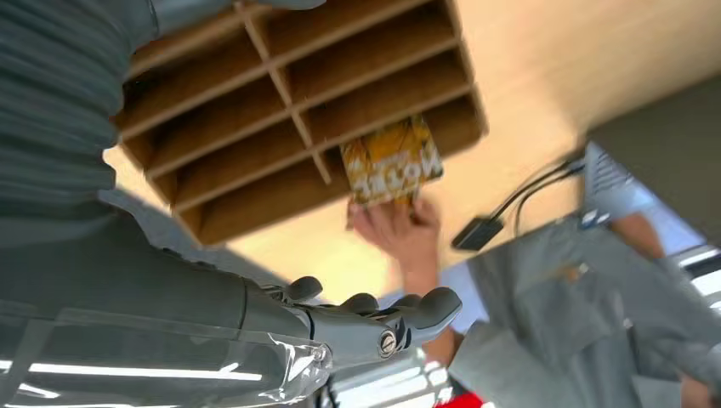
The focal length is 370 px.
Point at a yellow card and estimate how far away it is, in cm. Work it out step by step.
Location: (392, 161)
Edges: (349, 183), (436, 147)
Size in the image = sqrt((436 - 349)**2 + (183 - 147)**2) = 94 px
Real size ~ 5.8 cm
Distance = focal length * real size / size in the image = 370 * 5.8 / 94 = 22.8 cm
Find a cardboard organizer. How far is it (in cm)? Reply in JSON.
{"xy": [298, 102], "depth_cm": 21.1}
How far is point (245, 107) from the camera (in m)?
0.228
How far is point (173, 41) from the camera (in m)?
0.189
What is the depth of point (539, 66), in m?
0.358
